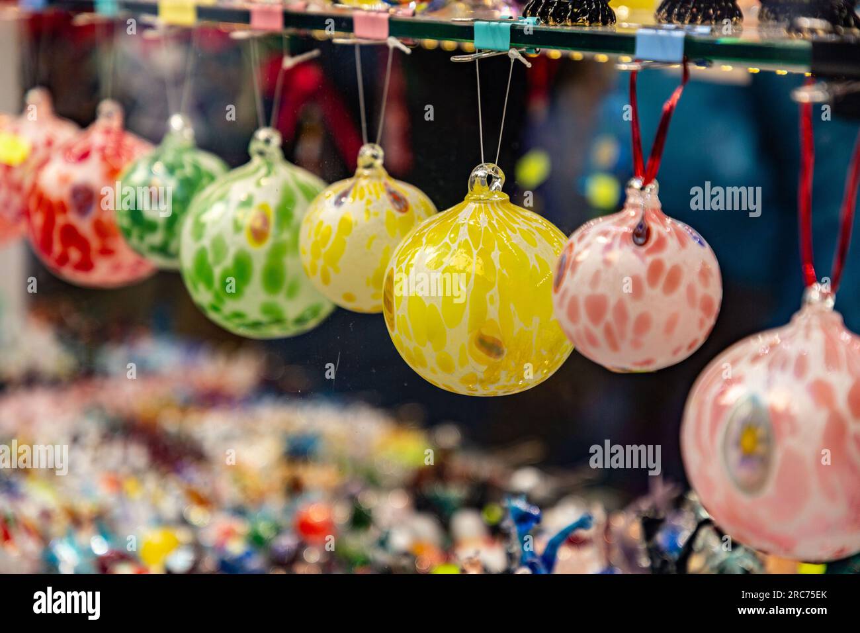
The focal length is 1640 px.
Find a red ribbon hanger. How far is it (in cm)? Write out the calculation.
Location: (661, 129)
Edge pixels: (642, 185), (685, 59)
Apparent size = √((685 − 642)² + (185 − 59)²) = 133 px
Real size ≈ 5.3 cm
Depth = focal length × real size / apparent size = 1640 × 5.3 / 133 = 65.4 cm
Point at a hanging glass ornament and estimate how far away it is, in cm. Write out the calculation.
Location: (638, 277)
Edge pixels: (628, 369), (685, 65)
Apparent size = √((685 − 628)² + (369 − 65)²) = 309 px
Real size ≈ 12.2 cm
Depth = focal length × real size / apparent size = 1640 × 12.2 / 309 = 64.8 cm
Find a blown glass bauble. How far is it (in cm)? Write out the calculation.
Location: (477, 294)
Edge pixels: (475, 394), (479, 165)
Apparent size = √((479 − 475)² + (394 − 165)²) = 229 px
Real size ≈ 9.6 cm
Depth = focal length × real size / apparent size = 1640 × 9.6 / 229 = 68.8 cm
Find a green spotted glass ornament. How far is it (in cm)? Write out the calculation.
Location: (254, 246)
Edge pixels: (254, 134), (254, 338)
Apparent size = 338 − 134 = 204 px
Real size ≈ 9.6 cm
Depth = focal length × real size / apparent size = 1640 × 9.6 / 204 = 77.2 cm
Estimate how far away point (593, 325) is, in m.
0.644
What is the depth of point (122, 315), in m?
1.049
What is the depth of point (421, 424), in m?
0.957
